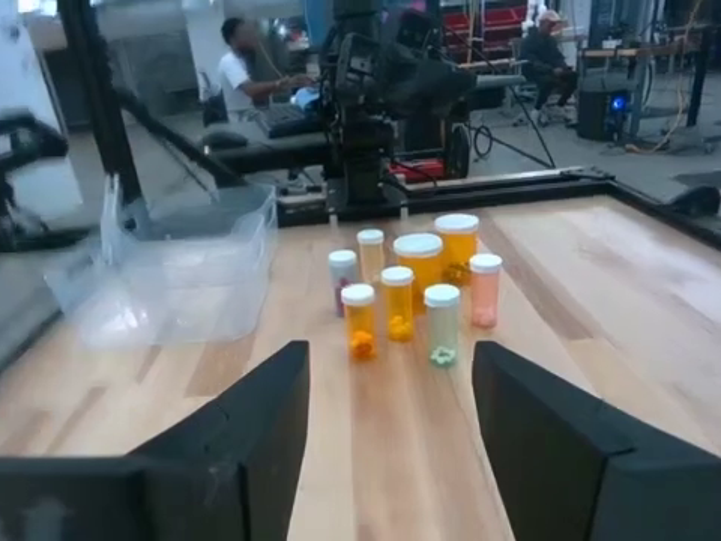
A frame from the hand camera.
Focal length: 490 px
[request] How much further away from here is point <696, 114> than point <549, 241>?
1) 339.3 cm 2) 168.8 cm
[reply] 1
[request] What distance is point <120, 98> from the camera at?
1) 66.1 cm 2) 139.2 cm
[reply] 1
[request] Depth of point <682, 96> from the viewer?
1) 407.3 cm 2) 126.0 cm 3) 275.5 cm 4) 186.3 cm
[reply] 1
